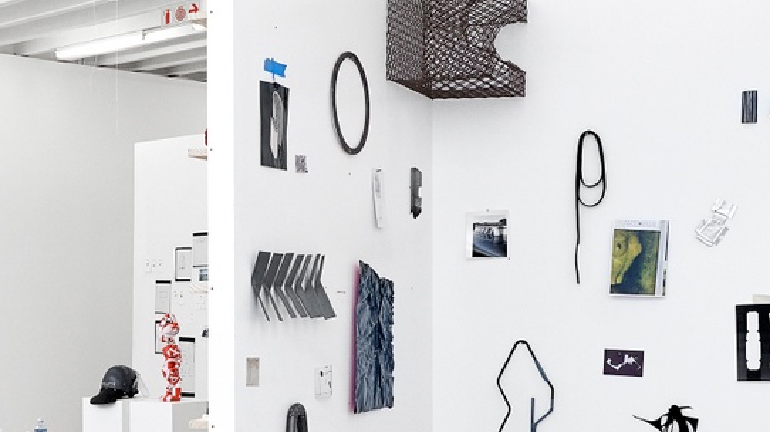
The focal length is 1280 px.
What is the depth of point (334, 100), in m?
4.76
